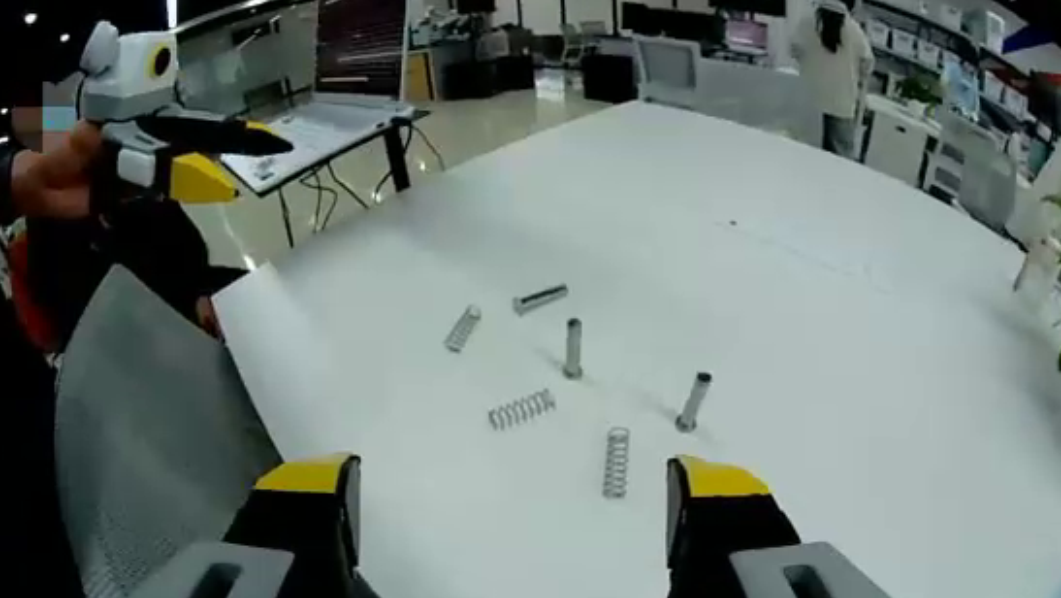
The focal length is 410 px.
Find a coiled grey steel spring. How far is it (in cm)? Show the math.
Pixel: (538, 402)
Opposite edges: (489, 422), (553, 398)
Apparent size = sqrt((553 - 489)^2 + (422 - 398)^2) = 68 px
Physical size: about 5.4 cm
Distance from the camera = focal length * physical size / apparent size = 410 * 5.4 / 68 = 32.6 cm
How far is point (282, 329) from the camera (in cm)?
42.0
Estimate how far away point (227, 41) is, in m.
4.204
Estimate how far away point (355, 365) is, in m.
0.368
